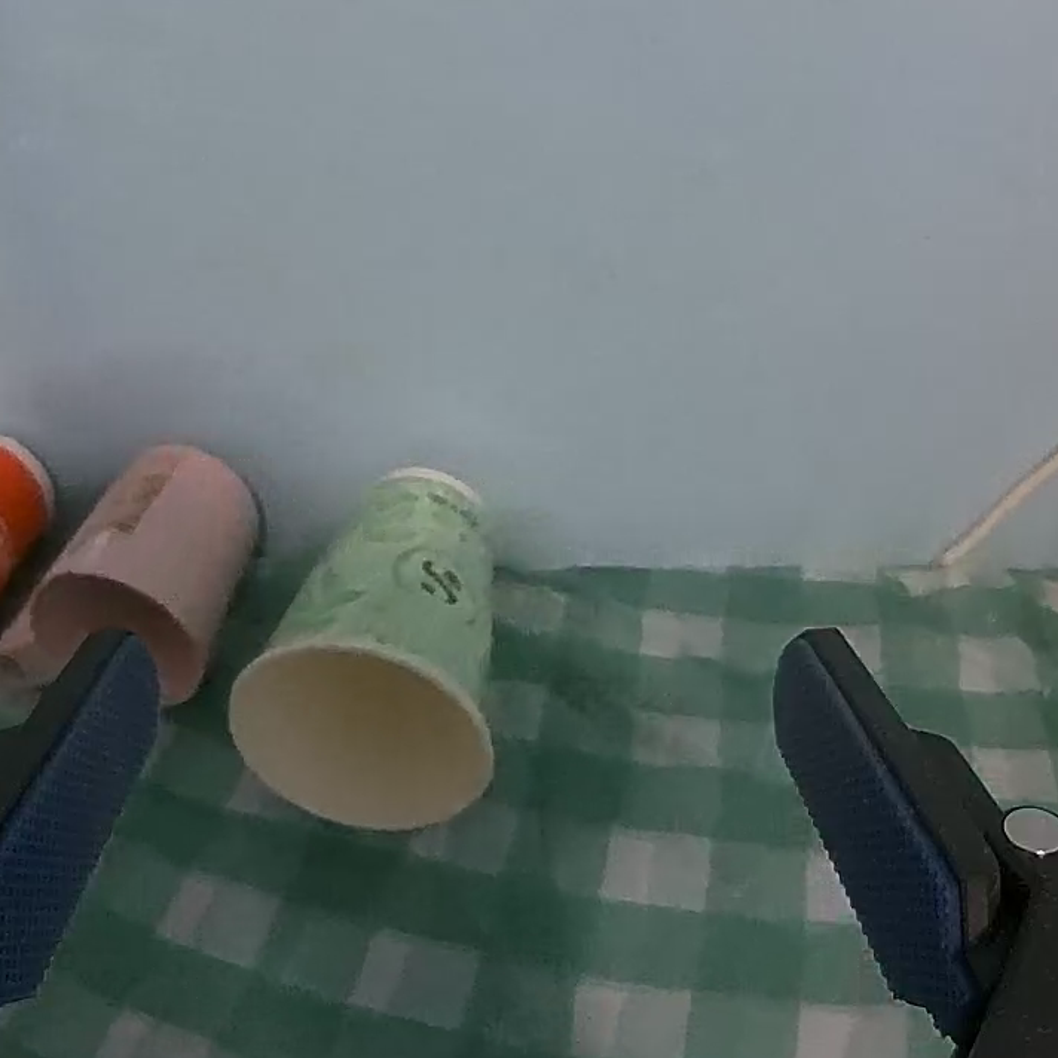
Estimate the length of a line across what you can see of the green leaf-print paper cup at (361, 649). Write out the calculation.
Real size ≈ 7.3 cm
Endpoints: (266, 650), (489, 648)
Size in the image = √((489 − 266)² + (650 − 648)²) = 223 px
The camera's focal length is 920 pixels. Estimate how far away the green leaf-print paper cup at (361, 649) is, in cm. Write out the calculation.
Depth = focal length × real size / size in the image = 920 × 7.3 / 223 = 30.1 cm
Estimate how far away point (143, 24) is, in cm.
31.5
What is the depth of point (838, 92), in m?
0.295
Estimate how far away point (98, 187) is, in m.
0.354
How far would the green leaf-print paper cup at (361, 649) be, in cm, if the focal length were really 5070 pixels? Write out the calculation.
Depth = focal length × real size / size in the image = 5070 × 7.3 / 223 = 166.0 cm
